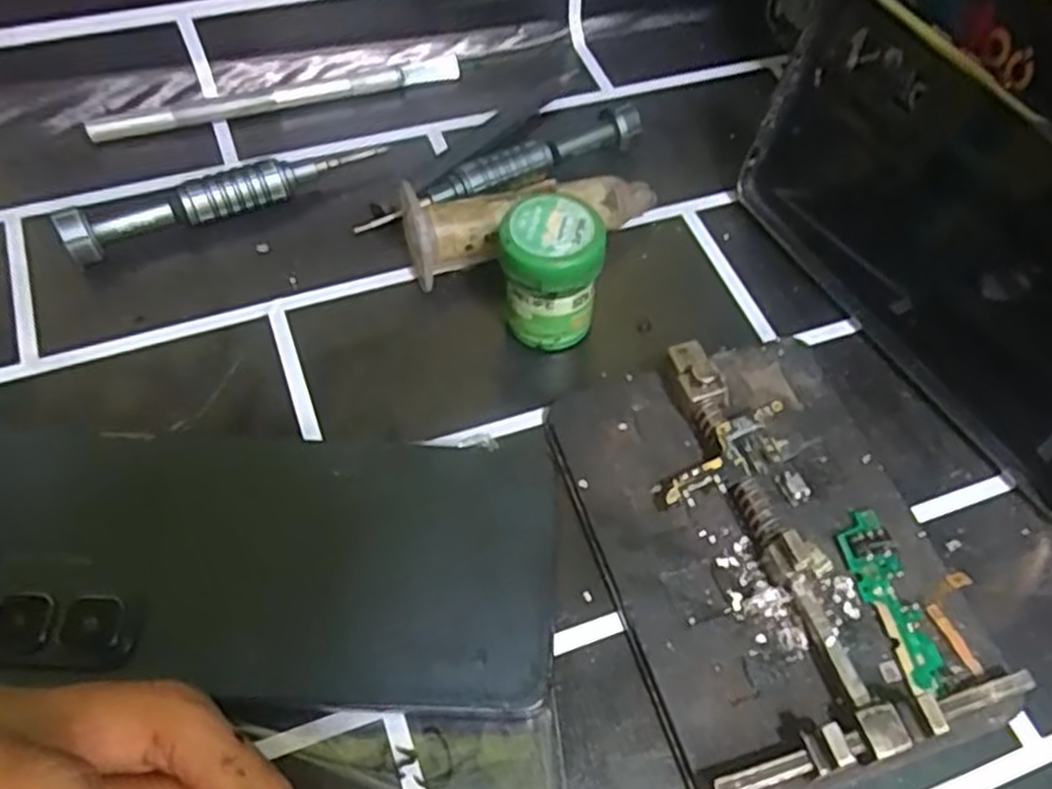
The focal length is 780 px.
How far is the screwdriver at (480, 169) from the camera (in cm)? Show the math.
Edge pixels: (354, 228), (640, 117)
Real span across the line of sight: about 11.1 cm
Apparent span = sqrt((640 - 354)^2 + (228 - 117)^2) = 307 px
Depth = focal length * real span / apparent span = 780 * 11.1 / 307 = 28.2 cm
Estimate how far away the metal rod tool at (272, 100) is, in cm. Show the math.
Edge pixels: (87, 136), (458, 66)
Real span across the line of sight: about 14.7 cm
Apparent span = sqrt((458 - 87)^2 + (136 - 66)^2) = 378 px
Depth = focal length * real span / apparent span = 780 * 14.7 / 378 = 30.3 cm
